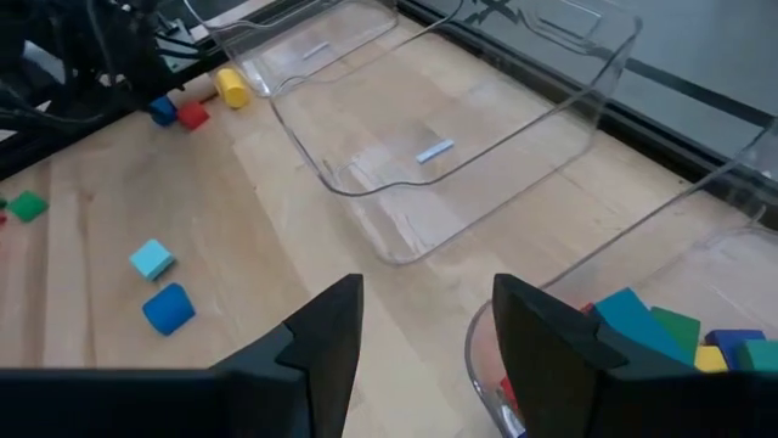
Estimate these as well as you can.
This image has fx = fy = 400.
The darker blue block at pixel (722,338) lies ahead of the gripper tips, along the gripper axis, by 92 mm.
Pointing the fingers straight at the darker blue block at pixel (722,338) calls for a shift of 179 mm to the right and 86 mm down.
The approach depth from the fingertips to the small teal block at pixel (152,257) is about 244 mm.
To line the gripper up with the small teal block at pixel (152,257), it needs to move 242 mm to the left.
